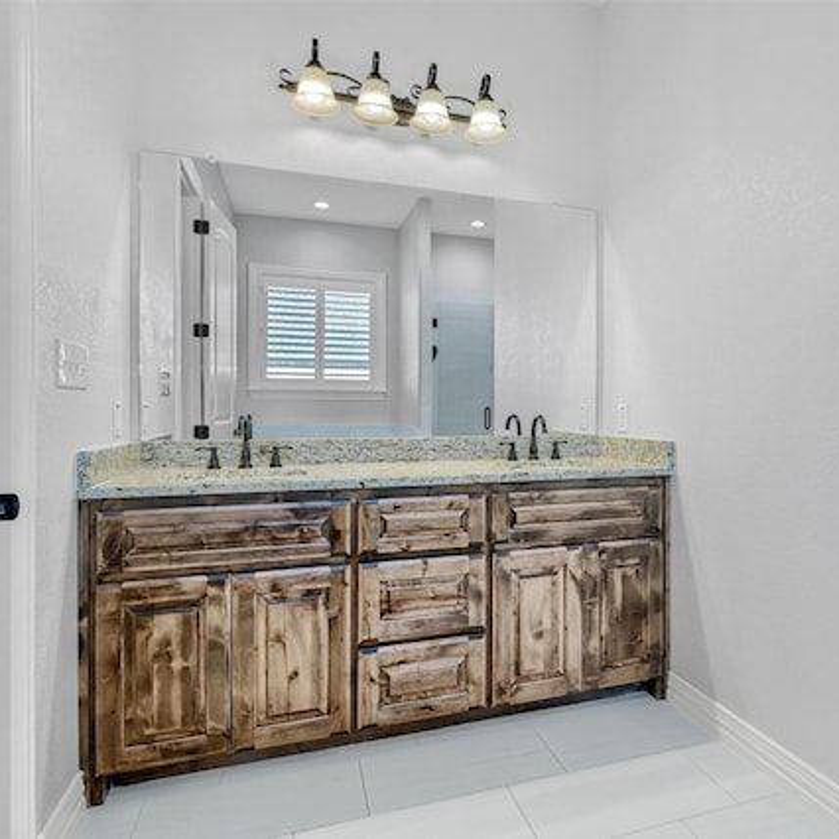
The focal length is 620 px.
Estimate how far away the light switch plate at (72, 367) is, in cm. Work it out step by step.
Opposite edges: (72, 340), (70, 389)
Physical span ≈ 12.7 cm
Span in pixels = √((72 − 70)² + (389 − 340)²) = 49 px
Depth = focal length × physical span / span in pixels = 620 × 12.7 / 49 = 160.7 cm
